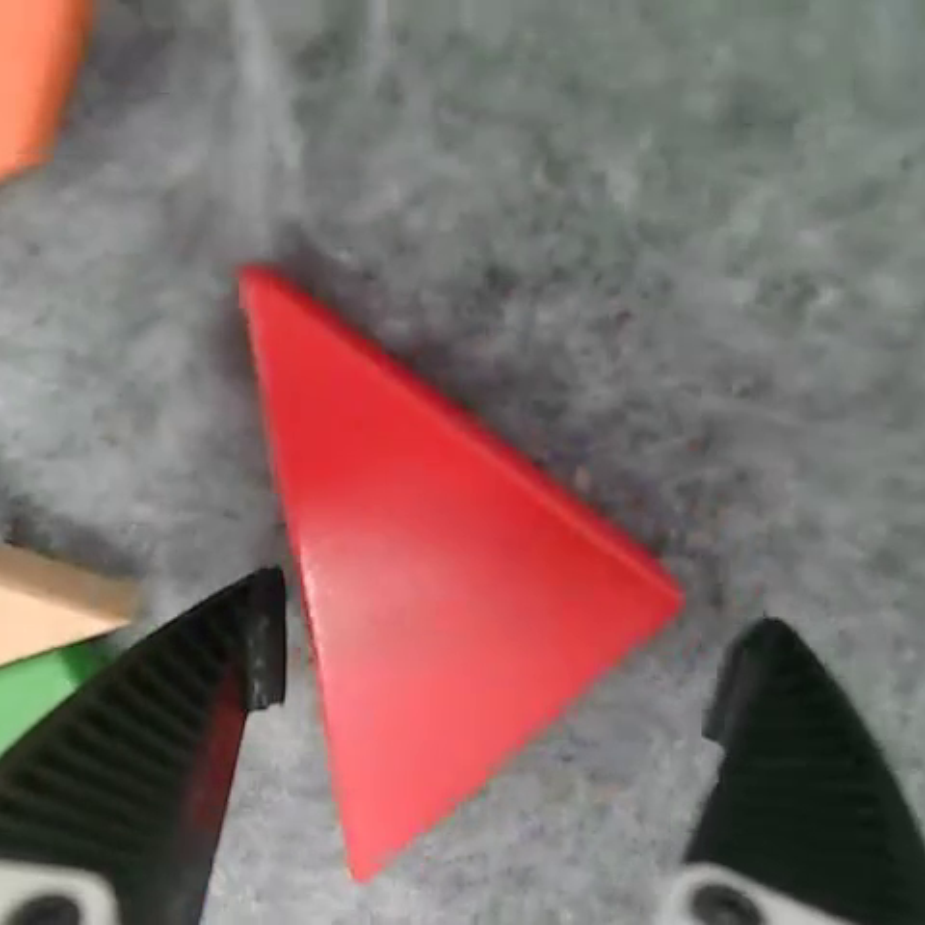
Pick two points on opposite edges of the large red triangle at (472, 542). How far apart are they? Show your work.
Physical size ≈ 3.9 cm
Endpoints: (298, 575), (601, 518)
Apparent size = √((601 − 298)² + (575 − 518)²) = 308 px
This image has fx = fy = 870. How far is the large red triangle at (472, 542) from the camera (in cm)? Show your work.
Depth = focal length × physical size ÷ apparent size = 870 × 3.9 ÷ 308 = 11.0 cm
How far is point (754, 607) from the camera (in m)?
0.121
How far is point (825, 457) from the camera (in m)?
0.111
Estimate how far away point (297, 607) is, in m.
0.126
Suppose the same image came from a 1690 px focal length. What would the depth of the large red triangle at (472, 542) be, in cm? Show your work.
Depth = focal length × physical size ÷ apparent size = 1690 × 3.9 ÷ 308 = 21.4 cm
